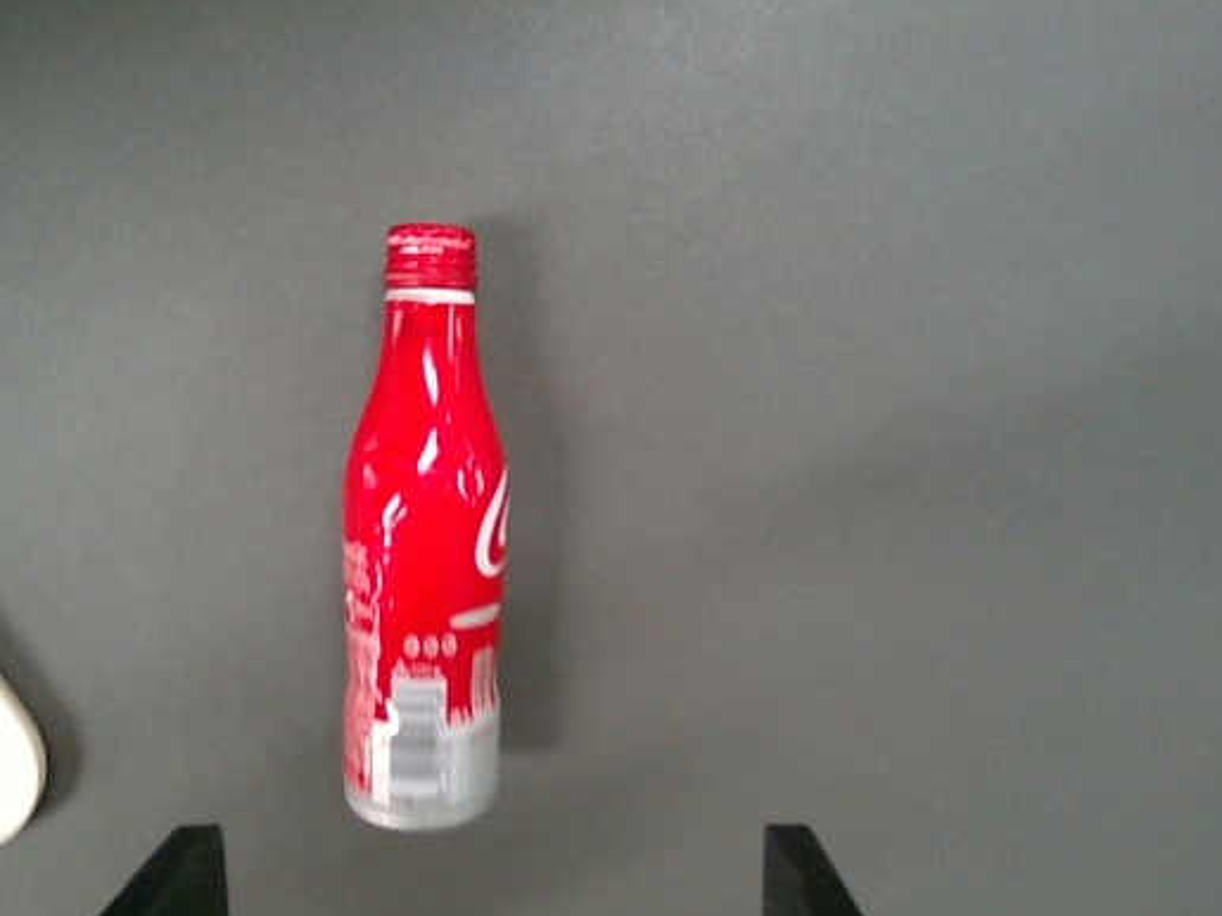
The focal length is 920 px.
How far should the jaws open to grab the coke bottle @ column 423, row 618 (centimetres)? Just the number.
5
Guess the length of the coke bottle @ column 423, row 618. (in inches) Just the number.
7
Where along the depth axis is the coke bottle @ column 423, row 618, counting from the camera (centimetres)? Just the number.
28
